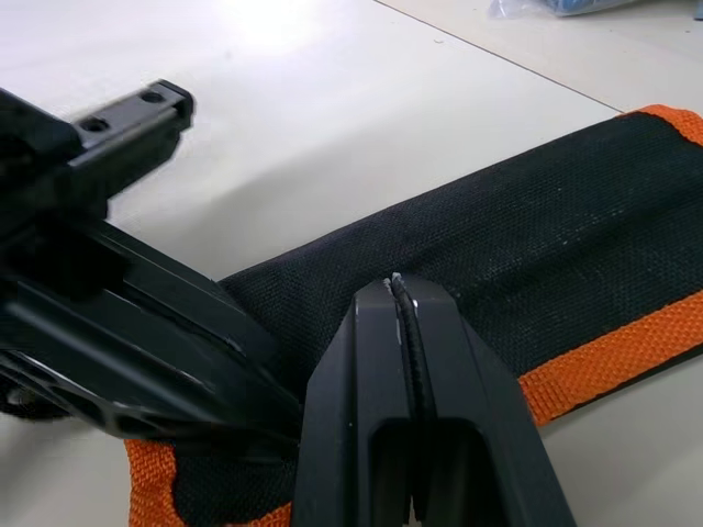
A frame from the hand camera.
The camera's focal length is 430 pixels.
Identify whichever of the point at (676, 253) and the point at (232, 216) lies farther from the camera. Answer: The farther one is the point at (232, 216).
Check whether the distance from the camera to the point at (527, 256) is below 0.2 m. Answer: Yes.
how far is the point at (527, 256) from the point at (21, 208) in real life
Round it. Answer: Approximately 0.11 m.
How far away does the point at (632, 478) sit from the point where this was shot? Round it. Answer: Roughly 0.08 m from the viewpoint.
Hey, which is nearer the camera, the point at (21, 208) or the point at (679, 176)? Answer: The point at (21, 208), it seems.
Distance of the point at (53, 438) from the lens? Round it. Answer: It's roughly 0.10 m from the lens.
